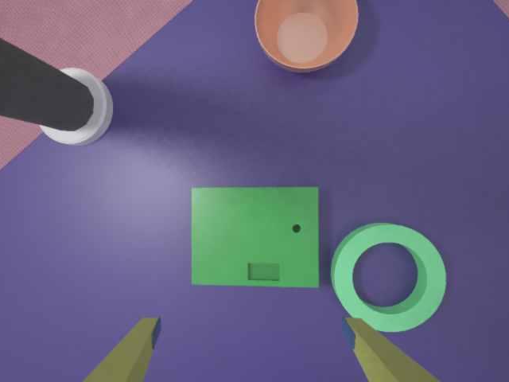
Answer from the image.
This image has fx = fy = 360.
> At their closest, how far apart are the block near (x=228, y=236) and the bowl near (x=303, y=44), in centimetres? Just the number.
12
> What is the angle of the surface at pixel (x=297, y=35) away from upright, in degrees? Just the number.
90
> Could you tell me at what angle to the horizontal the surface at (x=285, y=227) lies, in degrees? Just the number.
0
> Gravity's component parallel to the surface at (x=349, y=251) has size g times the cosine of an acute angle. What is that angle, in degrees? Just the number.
90
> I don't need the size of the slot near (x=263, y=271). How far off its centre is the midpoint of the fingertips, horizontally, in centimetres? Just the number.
3
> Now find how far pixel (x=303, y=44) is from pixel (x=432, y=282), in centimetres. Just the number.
29
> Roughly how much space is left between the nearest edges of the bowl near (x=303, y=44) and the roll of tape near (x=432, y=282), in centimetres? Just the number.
17
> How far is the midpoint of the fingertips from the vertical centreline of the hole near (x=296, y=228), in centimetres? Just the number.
4
